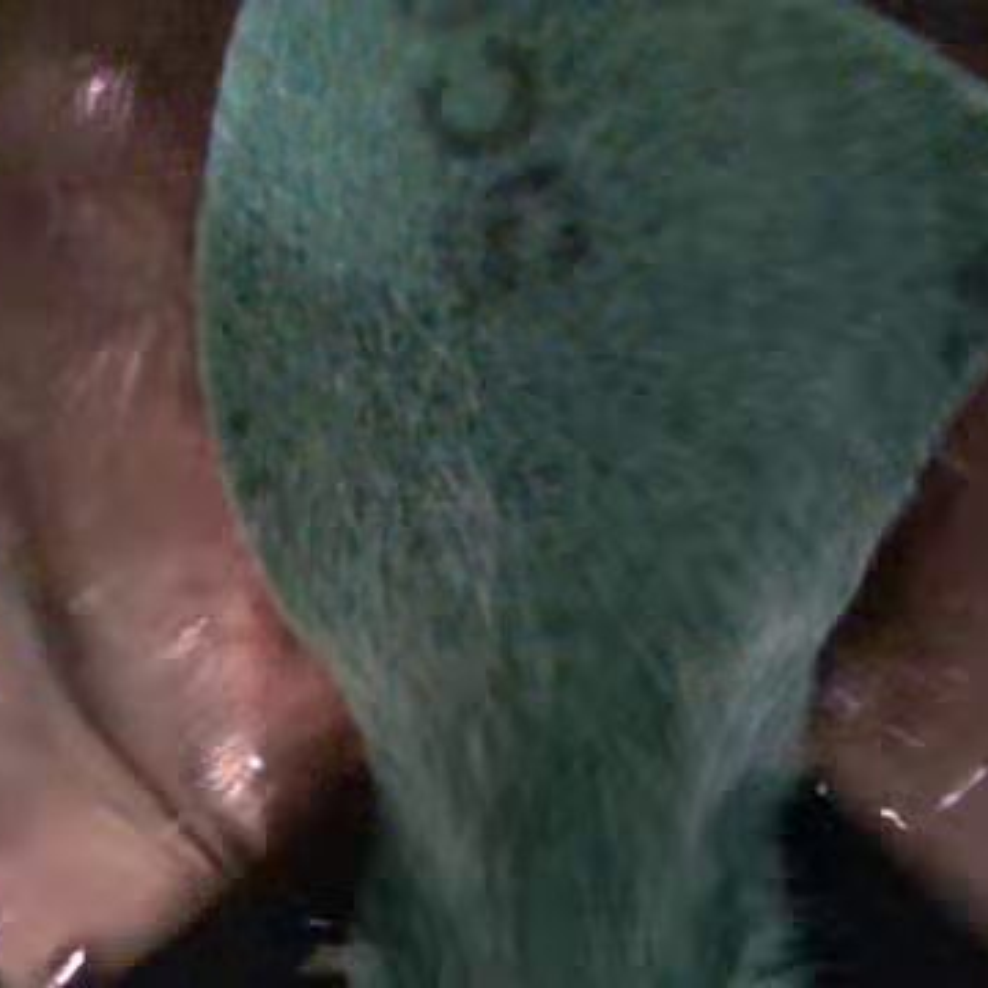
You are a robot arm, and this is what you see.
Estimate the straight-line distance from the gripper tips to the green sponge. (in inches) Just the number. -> 2.3
